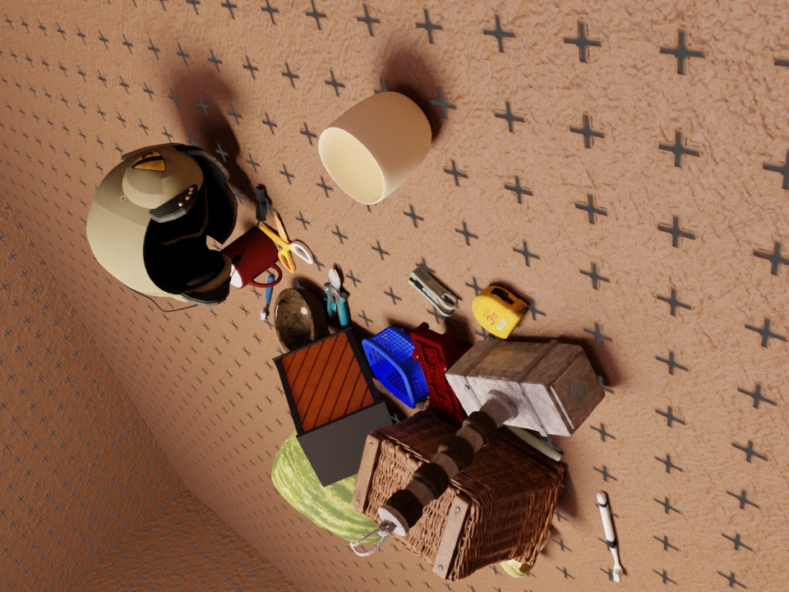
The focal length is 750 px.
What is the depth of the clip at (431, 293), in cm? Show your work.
Edge pixels: (413, 270), (454, 312)
Actual span ~ 7.7 cm
Apparent span = sqrt((454 - 413)**2 + (312 - 270)**2) = 59 px
Distance = focal length * actual span / apparent span = 750 * 7.7 / 59 = 97.9 cm
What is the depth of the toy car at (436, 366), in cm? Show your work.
Edge pixels: (450, 332), (445, 420)
Actual span ~ 12.3 cm
Apparent span = sqrt((450 - 445)**2 + (420 - 332)**2) = 88 px
Distance = focal length * actual span / apparent span = 750 * 12.3 / 88 = 104.8 cm
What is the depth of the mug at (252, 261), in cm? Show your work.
Edge pixels: (253, 226), (253, 286)
Actual span ~ 10.2 cm
Apparent span = 286 - 226 = 60 px
Distance = focal length * actual span / apparent span = 750 * 10.2 / 60 = 127.5 cm
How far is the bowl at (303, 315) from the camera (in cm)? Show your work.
Edge pixels: (285, 288), (308, 344)
Actual span ~ 10.3 cm
Apparent span = sqrt((308 - 285)**2 + (344 - 288)**2) = 61 px
Distance = focal length * actual span / apparent span = 750 * 10.3 / 61 = 126.6 cm
